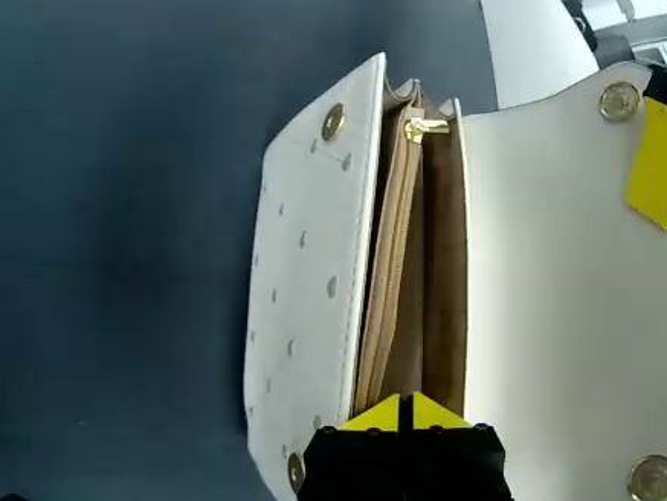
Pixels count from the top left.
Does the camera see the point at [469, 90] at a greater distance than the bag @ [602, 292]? yes
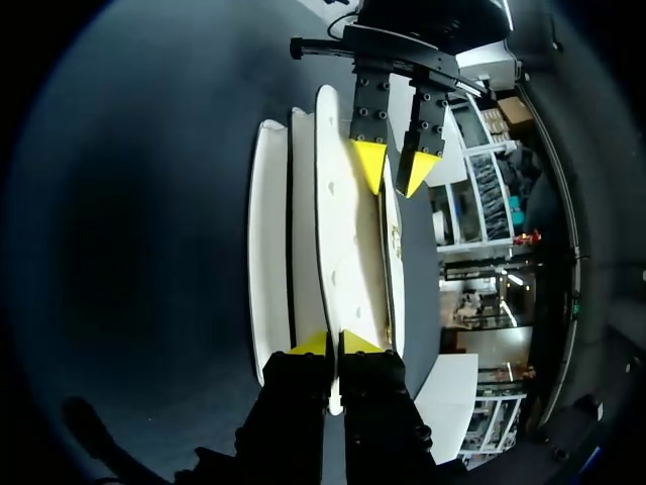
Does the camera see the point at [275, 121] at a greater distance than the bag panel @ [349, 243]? yes
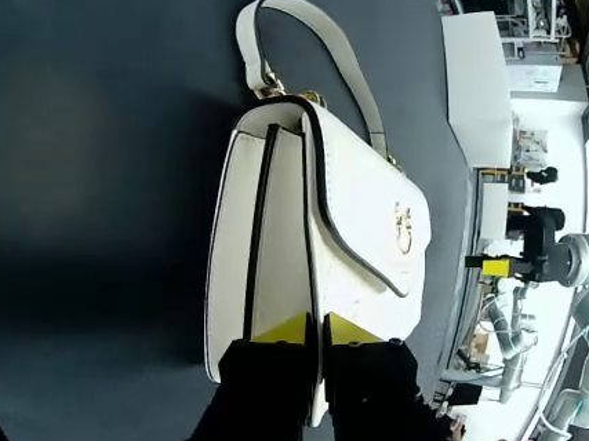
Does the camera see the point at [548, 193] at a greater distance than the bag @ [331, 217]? yes
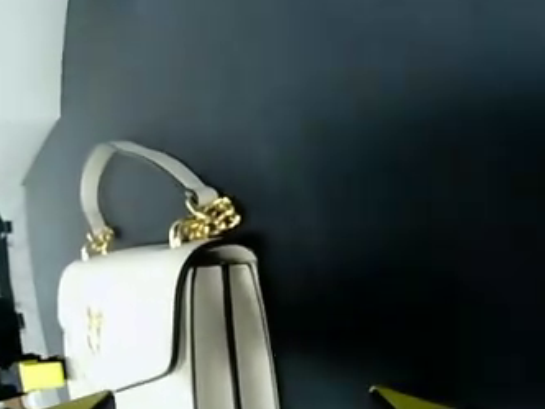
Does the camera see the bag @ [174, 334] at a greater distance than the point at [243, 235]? no
